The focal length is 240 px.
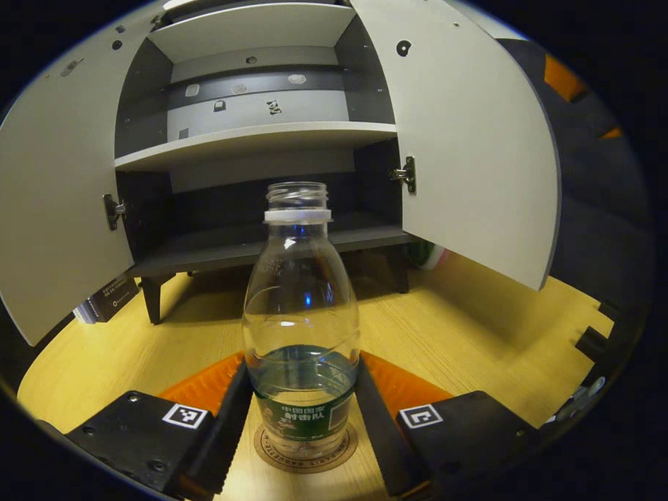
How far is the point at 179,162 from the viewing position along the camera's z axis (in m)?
0.34

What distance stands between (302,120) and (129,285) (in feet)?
2.13

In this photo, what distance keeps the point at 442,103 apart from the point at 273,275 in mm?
295

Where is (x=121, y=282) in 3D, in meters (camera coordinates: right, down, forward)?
(-0.481, 0.081, 0.368)

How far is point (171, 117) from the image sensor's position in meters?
0.41

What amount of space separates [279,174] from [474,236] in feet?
1.44

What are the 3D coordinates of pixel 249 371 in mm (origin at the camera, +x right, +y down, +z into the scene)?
(-44, 75, 106)

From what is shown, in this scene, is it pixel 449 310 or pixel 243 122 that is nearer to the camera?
pixel 449 310

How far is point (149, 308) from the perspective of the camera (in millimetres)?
297

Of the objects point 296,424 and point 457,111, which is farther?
point 457,111

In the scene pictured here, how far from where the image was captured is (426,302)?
38.4 cm

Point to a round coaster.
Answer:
(306, 466)

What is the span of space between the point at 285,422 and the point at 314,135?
0.39 metres

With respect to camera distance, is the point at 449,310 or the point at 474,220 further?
the point at 449,310

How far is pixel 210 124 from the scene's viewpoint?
460 millimetres

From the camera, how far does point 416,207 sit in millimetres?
324

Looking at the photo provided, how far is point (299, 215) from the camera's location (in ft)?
0.34

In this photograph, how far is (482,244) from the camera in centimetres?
22.1

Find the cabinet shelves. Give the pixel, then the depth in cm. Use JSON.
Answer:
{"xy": [257, 137], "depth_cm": 28.5}
